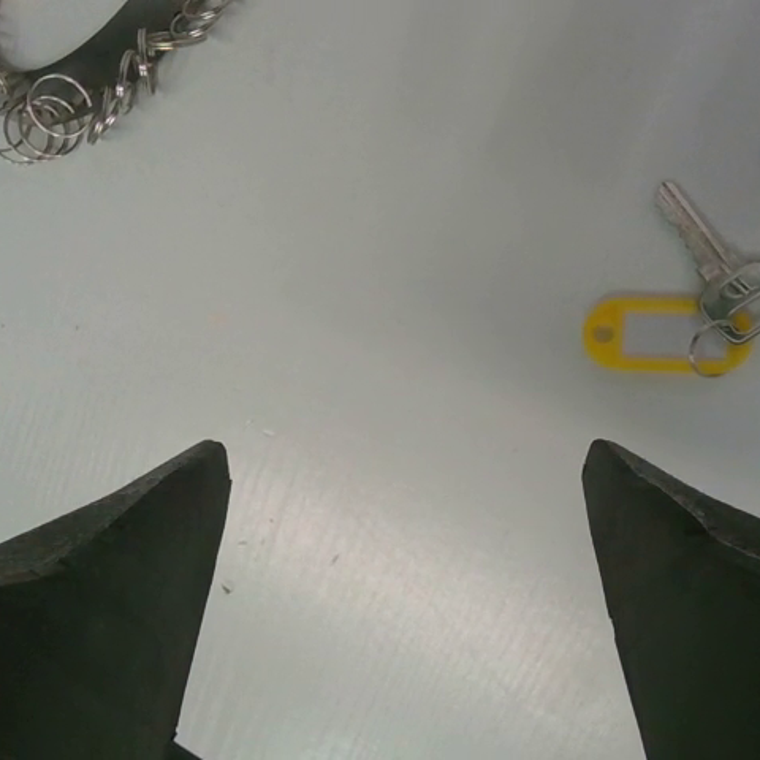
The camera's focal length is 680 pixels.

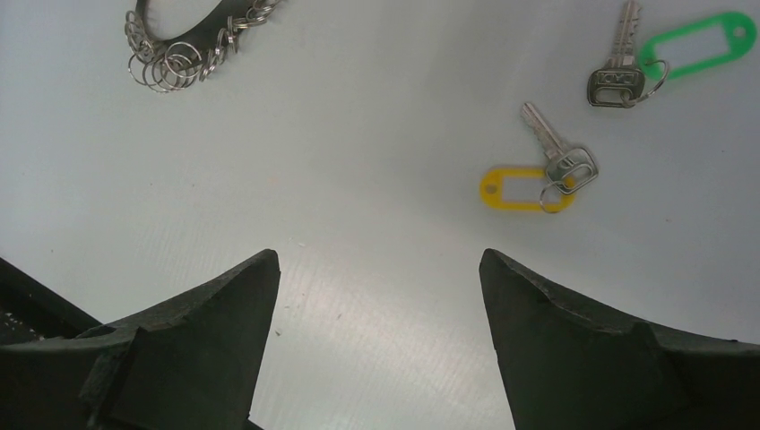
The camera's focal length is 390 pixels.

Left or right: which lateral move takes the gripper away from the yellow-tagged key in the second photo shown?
Left.
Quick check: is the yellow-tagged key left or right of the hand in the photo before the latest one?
Right.
